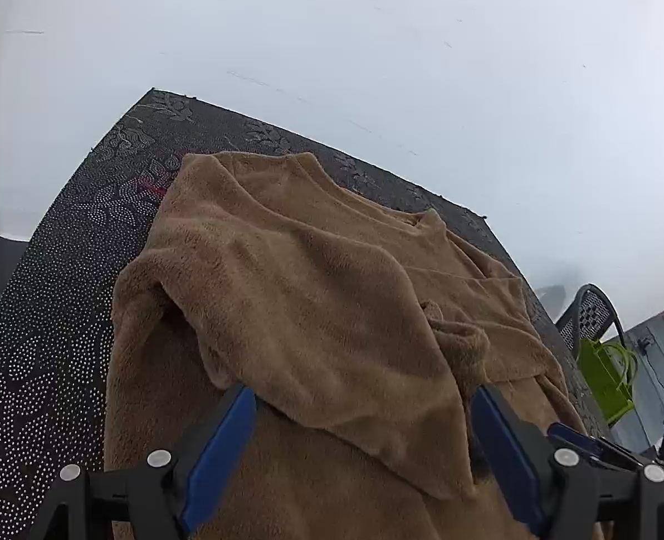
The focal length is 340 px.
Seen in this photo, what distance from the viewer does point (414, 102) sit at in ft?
1.83

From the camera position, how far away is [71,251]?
18.8cm

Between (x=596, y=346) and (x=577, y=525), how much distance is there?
1.23 m

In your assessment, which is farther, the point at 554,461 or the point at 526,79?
the point at 526,79

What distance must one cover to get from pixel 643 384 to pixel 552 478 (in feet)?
10.40

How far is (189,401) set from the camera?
15.7cm

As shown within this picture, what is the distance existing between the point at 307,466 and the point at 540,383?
1.142 ft

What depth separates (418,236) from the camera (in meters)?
0.47

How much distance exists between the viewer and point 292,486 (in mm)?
156

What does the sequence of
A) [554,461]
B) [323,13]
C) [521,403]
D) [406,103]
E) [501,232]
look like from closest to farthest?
[554,461]
[521,403]
[323,13]
[406,103]
[501,232]

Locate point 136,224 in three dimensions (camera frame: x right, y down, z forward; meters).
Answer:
(-0.156, -0.038, 0.239)

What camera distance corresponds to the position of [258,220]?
0.28m

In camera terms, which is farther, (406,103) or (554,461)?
(406,103)

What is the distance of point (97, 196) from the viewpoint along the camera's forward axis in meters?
0.24

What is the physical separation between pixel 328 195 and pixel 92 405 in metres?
0.34

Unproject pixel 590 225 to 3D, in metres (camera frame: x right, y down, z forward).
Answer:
(0.855, -0.163, 0.899)

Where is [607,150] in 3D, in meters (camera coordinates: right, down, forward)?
(0.747, -0.349, 0.674)

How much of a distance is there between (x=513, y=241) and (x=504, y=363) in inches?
25.78

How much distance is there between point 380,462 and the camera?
192 millimetres

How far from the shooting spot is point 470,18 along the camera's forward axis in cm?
43.7

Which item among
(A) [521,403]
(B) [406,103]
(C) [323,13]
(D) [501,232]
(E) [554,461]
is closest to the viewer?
(E) [554,461]

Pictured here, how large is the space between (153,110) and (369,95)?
13.96 inches
